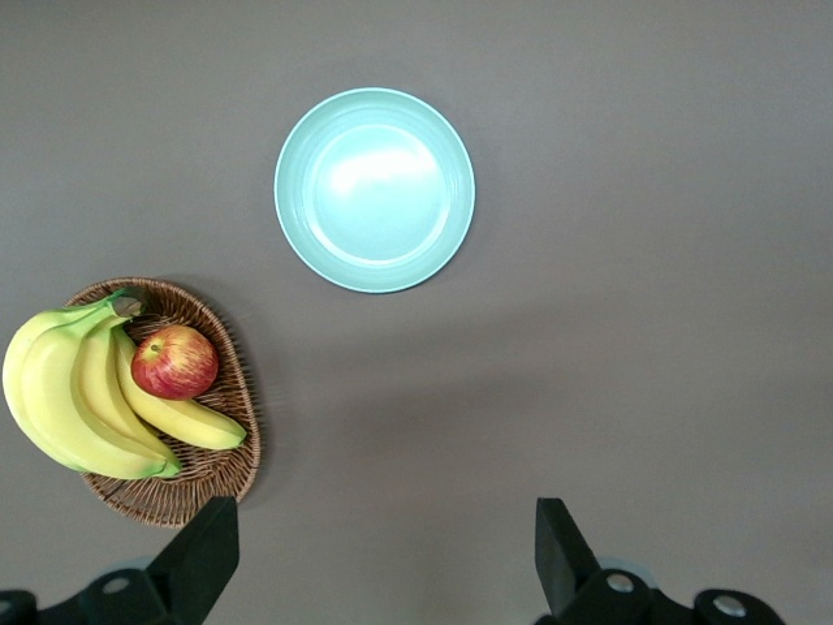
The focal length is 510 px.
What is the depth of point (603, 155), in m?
0.514
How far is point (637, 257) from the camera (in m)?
0.532
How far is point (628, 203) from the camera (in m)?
0.523
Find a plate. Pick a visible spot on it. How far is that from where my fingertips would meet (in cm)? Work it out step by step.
Where the fingertips would meet: pixel (388, 508), depth ≈ 16.4 cm
Plate: pixel (374, 176), depth ≈ 51.1 cm
Ahead = object depth − fingertip depth = 51.1 − 16.4 = 34.7 cm
Right of the fingertips ≈ -3.7 cm
Down from the fingertips ≈ -20.6 cm
Total distance = √(ahead² + right² + down²) = √(34.7² + (-3.7)² + (-20.6)²) = 40.5 cm
